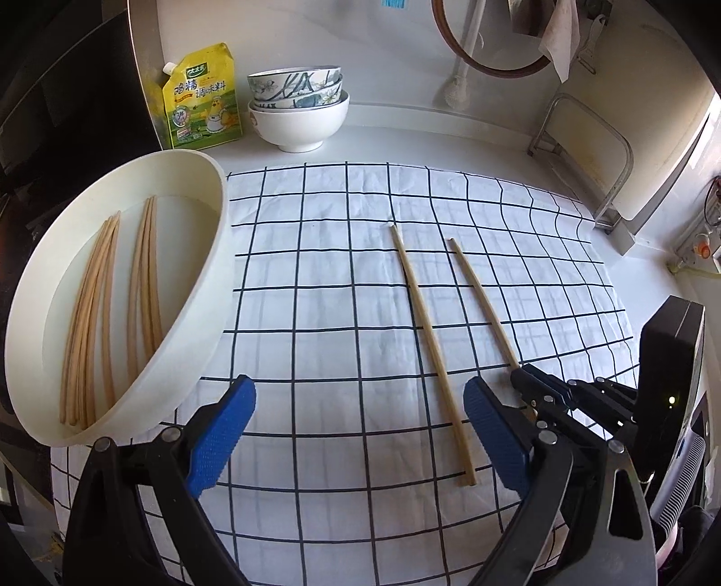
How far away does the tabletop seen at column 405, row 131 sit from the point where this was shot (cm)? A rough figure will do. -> 39 cm
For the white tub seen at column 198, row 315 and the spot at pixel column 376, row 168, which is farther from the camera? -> The spot at pixel column 376, row 168
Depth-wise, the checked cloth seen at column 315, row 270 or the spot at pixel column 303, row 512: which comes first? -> The spot at pixel column 303, row 512
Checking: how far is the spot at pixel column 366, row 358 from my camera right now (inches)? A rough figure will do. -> 8 in
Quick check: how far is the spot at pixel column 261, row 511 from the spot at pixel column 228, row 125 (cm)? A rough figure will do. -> 48 cm
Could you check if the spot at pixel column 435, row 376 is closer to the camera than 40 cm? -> Yep
